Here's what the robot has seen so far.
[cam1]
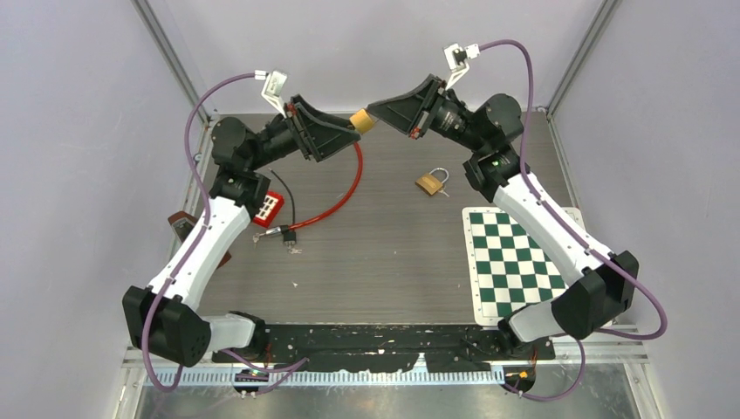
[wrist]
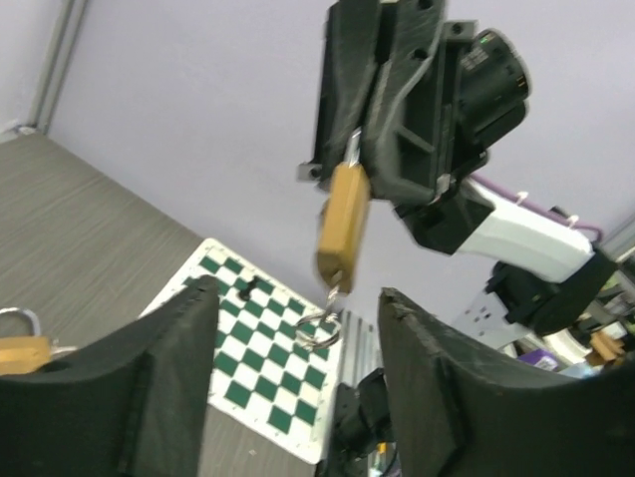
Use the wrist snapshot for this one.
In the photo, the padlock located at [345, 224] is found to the right of the gripper.
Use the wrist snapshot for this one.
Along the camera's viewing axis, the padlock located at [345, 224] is 13.0 centimetres out.
